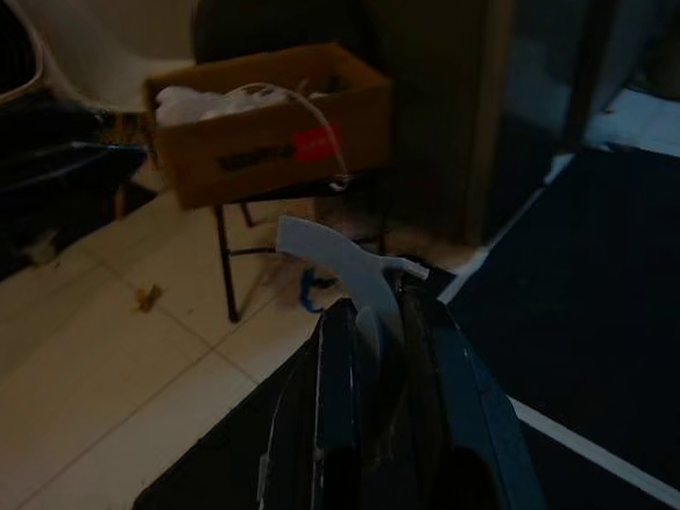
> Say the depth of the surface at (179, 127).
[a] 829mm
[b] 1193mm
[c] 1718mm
a
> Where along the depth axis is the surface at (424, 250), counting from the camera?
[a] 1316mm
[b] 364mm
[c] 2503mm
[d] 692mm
a
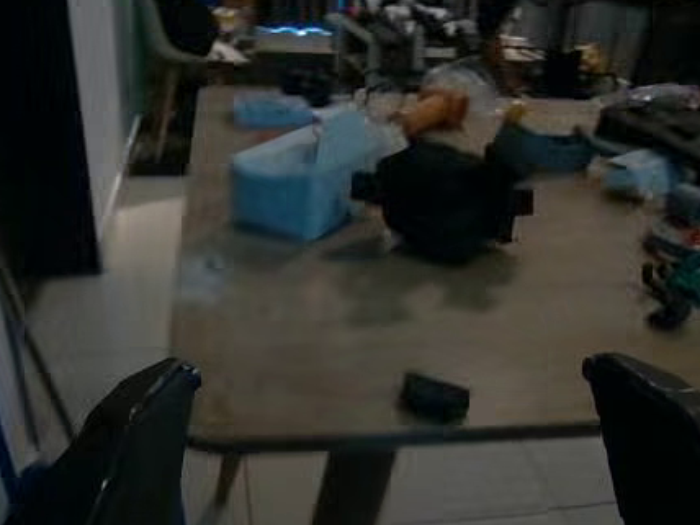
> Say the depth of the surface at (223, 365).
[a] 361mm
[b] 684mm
a
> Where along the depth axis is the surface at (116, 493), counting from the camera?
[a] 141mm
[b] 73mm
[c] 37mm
b
